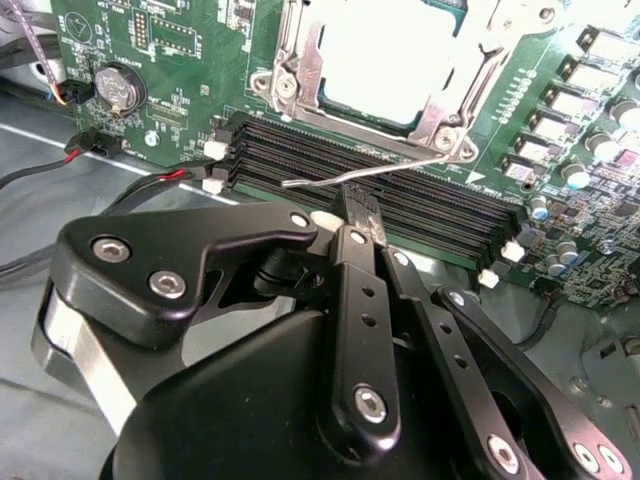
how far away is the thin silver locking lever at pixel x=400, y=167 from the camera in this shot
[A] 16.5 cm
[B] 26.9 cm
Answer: [A] 16.5 cm
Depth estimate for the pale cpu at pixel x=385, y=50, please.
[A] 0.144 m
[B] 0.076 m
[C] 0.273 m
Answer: [A] 0.144 m
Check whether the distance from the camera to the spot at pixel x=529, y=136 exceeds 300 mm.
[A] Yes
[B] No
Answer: [B] No
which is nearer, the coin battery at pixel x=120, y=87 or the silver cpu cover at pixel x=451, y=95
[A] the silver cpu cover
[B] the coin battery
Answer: [A] the silver cpu cover
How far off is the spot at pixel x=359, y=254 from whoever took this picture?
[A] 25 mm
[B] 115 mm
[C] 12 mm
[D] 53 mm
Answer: [B] 115 mm
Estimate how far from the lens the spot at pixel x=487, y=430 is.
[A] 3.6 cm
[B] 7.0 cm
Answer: [B] 7.0 cm
